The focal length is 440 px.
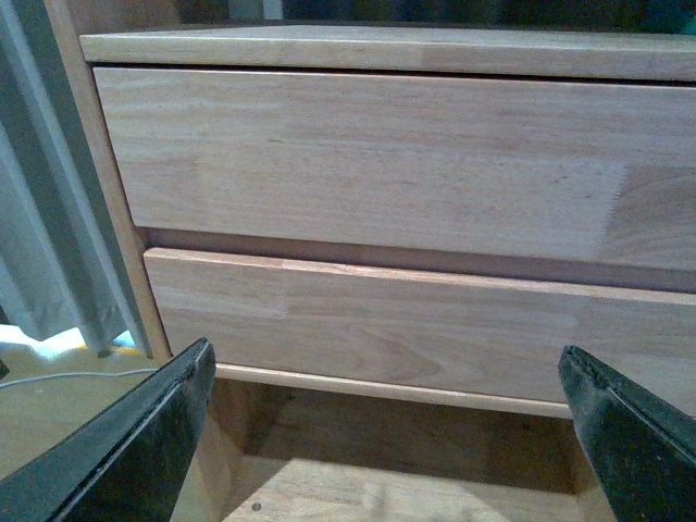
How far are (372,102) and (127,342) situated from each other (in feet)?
3.432

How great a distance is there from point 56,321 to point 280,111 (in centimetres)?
106.9

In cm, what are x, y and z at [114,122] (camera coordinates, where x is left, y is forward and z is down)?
(17.9, 33.1, -11.1)

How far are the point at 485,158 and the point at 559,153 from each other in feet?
0.161

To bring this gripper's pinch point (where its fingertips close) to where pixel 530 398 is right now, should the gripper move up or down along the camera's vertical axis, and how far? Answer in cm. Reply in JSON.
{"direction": "down", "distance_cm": 10.6}

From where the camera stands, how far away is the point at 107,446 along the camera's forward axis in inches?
2.59

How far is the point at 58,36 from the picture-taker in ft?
1.000

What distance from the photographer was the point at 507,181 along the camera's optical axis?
0.311 meters

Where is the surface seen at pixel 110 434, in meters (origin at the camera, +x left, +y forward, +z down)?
(0.038, 0.068, 0.027)

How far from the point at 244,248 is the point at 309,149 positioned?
0.116 m

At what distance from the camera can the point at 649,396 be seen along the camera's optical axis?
0.268ft

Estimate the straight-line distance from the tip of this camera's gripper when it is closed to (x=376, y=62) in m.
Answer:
0.239

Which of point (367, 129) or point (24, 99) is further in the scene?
point (24, 99)

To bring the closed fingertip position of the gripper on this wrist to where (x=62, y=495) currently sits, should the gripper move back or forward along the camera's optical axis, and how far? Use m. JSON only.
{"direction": "back", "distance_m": 0.044}

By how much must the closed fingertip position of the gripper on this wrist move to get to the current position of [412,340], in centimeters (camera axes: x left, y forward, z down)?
(-5.1, 29.9, 4.7)

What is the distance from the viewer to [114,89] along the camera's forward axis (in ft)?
1.042

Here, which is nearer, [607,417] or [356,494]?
[607,417]

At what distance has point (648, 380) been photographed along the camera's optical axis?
15.18 inches

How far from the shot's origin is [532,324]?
37.2cm

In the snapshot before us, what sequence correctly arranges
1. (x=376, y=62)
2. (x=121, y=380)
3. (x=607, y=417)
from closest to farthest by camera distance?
(x=607, y=417), (x=376, y=62), (x=121, y=380)

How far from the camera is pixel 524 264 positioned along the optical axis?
35.2 centimetres

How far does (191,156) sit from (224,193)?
3.7 centimetres

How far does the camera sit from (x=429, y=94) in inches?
11.31

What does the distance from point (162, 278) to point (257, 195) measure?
136 millimetres

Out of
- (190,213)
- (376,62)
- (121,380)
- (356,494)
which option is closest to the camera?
(376,62)

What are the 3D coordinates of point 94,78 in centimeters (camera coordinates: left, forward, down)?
(18.8, 31.8, -13.9)

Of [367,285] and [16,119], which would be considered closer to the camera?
[367,285]
